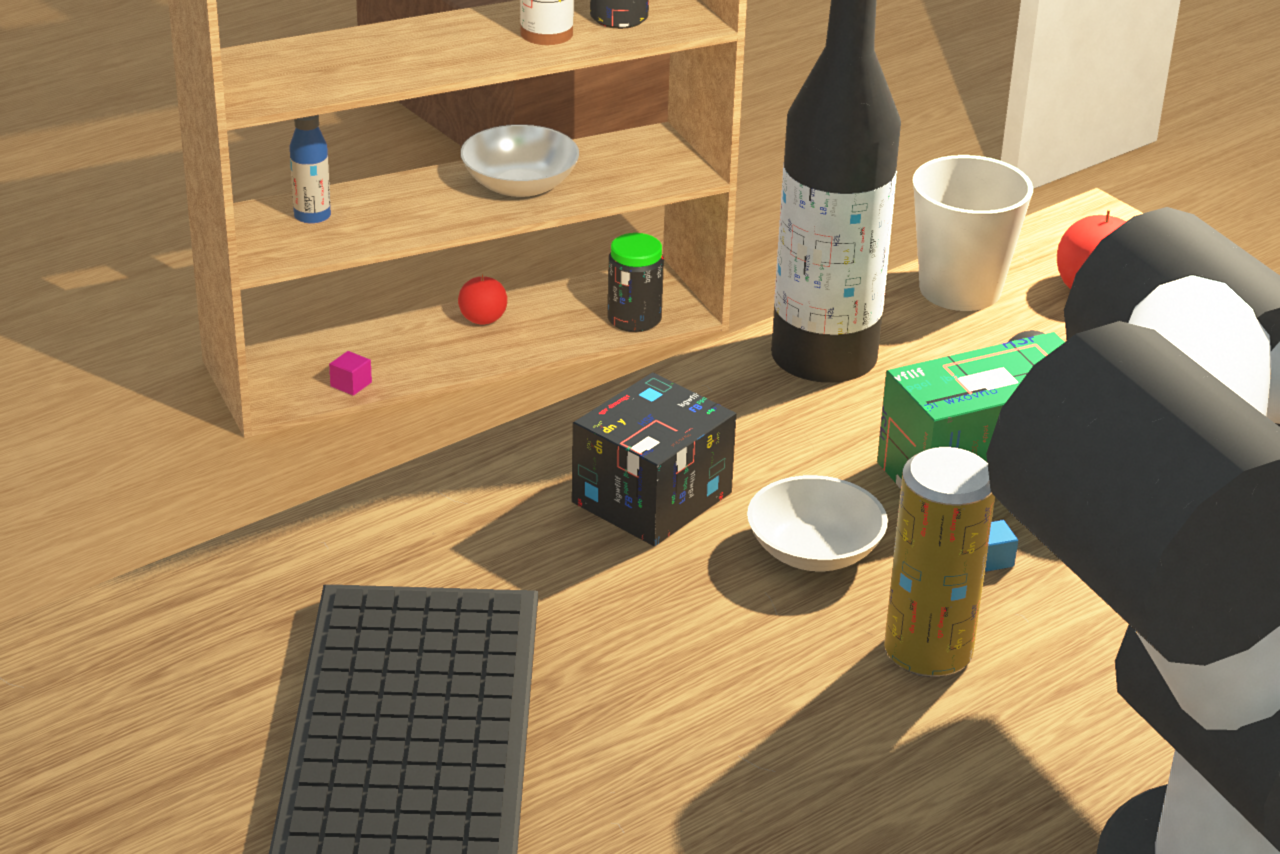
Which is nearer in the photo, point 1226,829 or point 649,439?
point 1226,829

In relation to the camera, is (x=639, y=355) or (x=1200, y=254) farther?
(x=639, y=355)

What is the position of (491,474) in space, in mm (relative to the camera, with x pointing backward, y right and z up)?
(-1546, -97, -31)

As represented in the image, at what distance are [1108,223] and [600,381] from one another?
1383 mm

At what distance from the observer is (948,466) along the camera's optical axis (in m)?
1.335

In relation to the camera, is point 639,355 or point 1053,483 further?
point 639,355

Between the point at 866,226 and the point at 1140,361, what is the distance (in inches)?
22.74

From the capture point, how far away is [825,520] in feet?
4.937

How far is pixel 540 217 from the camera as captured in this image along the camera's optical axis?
2942 mm

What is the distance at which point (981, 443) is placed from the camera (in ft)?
4.945

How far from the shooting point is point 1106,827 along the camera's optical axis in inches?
48.95

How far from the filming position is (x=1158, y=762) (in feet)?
4.376

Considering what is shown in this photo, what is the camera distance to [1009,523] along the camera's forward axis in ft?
4.974

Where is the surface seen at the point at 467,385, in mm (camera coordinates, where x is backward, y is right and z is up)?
(-3020, -221, 53)

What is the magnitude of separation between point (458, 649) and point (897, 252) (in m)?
2.049

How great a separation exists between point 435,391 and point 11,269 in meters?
0.666

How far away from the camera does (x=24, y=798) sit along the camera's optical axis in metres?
1.287
